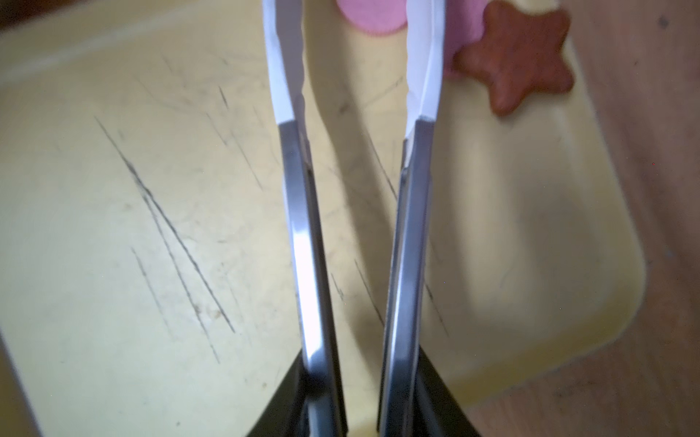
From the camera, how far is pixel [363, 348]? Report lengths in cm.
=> 12.2
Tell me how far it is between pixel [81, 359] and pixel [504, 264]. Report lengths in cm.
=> 21.0
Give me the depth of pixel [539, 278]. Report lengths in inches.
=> 5.0
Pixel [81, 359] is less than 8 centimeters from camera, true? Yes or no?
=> No
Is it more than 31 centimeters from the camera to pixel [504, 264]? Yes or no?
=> No
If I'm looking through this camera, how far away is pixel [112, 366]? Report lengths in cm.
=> 11.7
